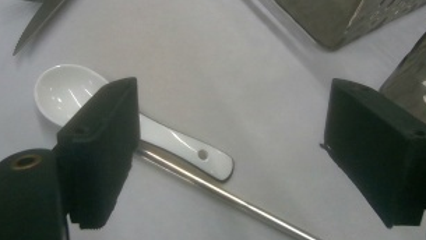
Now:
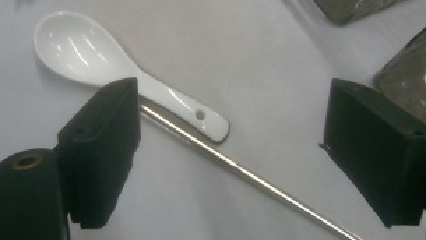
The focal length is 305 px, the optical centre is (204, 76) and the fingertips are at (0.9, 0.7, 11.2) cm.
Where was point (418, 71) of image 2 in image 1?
[414, 90]
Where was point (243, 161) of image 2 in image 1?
[251, 198]
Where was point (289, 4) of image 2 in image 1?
[281, 35]
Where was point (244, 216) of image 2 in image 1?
out of view
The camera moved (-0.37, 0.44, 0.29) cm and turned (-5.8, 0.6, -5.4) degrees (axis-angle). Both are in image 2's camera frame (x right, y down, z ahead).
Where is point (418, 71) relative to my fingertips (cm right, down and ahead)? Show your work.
In image 1: (414, 90)
Lens distortion: small
With the camera's turn undone = (414, 90) rotated by (5.8, -0.6, 5.4) degrees = (408, 79)
Disparity in x = 408 - 418 = -10 px
Pixels from centre = 408 - 204 = 204 px
Depth = (focal length * move right - pixels from centre * move ahead) / disparity = (305 * (-0.37) - 204 * 0.29) / (-10) = (-112.85 - 59.16) / (-10) = -172.01 / (-10) = 17.2 cm
Right of the camera = (x - centre x) * depth / focal length = (418 - 204) * 17.2 / 305 = 12.1 cm
Down from the camera = (y - centre y) * depth / focal length = (71 - 76) * 17.2 / 305 = -0.3 cm
Offset = (right, down, depth) - fingertips = (12.1, -0.3, 17.2) - (0.9, 0.7, 11.2) = (11.2, -1.0, 6.0) cm
Between the fingers? no
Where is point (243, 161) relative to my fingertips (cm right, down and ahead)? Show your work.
In image 1: (251, 198)
Lens distortion: small
With the camera's turn undone = (251, 198) rotated by (5.8, -0.6, 5.4) degrees = (236, 167)
Disparity in x = 236 - 243 = -7 px, too small to triangulate
Depth ~ 17.9 cm
Right of the camera = (x - centre x) * depth / focal length = (243 - 204) * 17.9 / 305 = 2.3 cm
Down from the camera = (y - centre y) * depth / focal length = (161 - 76) * 17.9 / 305 = 5.0 cm
Offset = (right, down, depth) - fingertips = (2.3, 5.0, 17.9) - (0.9, 0.7, 11.2) = (1.4, 4.3, 6.7) cm
Between the fingers? no
